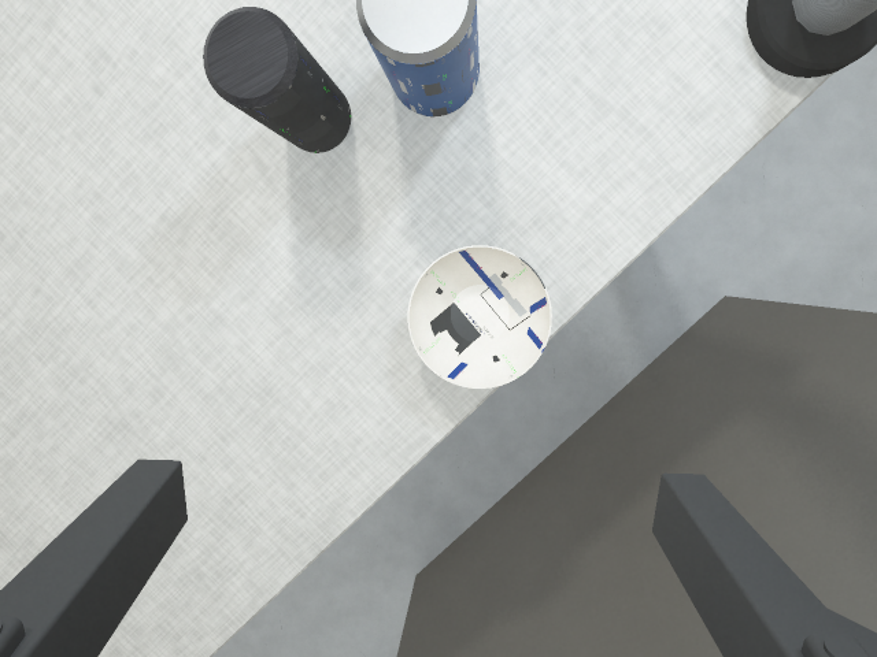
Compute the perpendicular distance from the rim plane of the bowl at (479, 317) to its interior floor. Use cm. 3.5 cm
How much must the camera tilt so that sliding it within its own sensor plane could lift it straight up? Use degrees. 83 degrees
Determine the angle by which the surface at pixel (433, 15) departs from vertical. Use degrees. 90 degrees
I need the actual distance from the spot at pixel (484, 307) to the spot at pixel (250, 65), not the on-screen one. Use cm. 22.7 cm
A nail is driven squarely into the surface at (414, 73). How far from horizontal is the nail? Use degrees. 0 degrees
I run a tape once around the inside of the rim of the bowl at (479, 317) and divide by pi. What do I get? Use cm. 9.9 cm
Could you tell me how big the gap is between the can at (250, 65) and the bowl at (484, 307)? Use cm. 11.6 cm
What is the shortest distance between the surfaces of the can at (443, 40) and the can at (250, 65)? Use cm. 3.5 cm
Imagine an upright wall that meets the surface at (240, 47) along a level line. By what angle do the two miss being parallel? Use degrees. 90 degrees
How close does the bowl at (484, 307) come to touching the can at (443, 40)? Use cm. 10.0 cm
